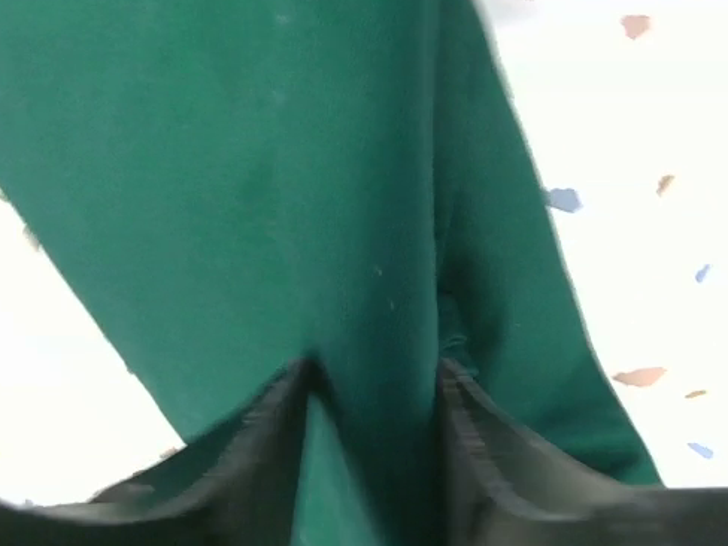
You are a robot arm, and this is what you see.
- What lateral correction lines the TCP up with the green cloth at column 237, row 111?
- Close to 4.1 centimeters left.
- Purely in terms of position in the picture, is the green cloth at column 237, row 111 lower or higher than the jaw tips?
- In the picture, the green cloth at column 237, row 111 appears higher than the jaw tips.
